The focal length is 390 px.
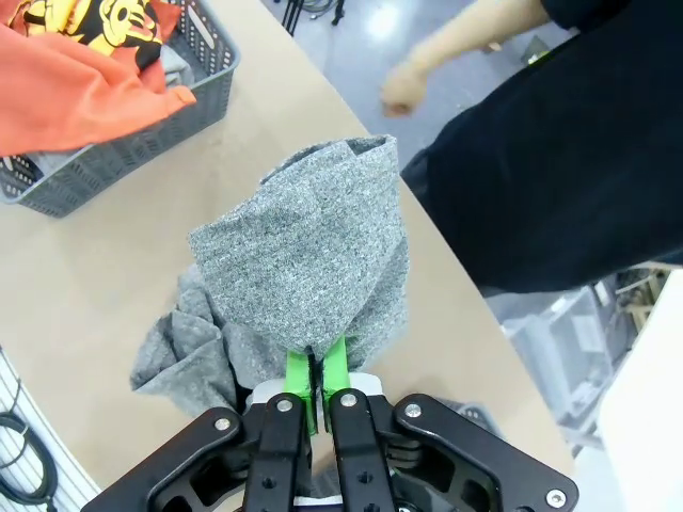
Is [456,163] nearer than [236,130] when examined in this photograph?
No

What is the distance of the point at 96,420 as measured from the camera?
1.294ft

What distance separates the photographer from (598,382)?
1.658m

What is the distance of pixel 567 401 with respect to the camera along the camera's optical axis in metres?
1.582

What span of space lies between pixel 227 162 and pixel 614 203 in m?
0.459

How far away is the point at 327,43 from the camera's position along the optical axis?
1.520 m

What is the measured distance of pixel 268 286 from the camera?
122mm

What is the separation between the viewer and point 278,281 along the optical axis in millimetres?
121

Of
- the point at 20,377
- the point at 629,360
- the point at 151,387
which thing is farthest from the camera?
the point at 629,360

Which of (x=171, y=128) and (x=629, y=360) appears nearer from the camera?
(x=171, y=128)

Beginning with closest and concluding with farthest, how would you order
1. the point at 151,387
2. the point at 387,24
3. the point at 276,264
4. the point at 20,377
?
the point at 276,264 → the point at 151,387 → the point at 20,377 → the point at 387,24

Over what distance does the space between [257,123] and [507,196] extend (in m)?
0.344

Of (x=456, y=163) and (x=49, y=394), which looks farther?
(x=456, y=163)

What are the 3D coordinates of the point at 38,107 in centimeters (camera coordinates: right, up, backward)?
(-32.0, 16.8, -29.6)

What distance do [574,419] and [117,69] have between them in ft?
6.931

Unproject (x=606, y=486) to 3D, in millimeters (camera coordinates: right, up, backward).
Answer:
(1219, -1014, -1269)

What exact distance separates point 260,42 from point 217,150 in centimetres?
19.3

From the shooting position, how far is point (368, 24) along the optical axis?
1.593 metres

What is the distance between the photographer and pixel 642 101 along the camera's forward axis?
0.255m

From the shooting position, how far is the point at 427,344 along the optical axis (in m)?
0.521

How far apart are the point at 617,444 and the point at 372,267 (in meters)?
0.868

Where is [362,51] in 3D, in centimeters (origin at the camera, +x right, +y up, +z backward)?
(9.5, 96.1, -156.1)

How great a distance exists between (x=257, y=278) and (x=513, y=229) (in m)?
0.446
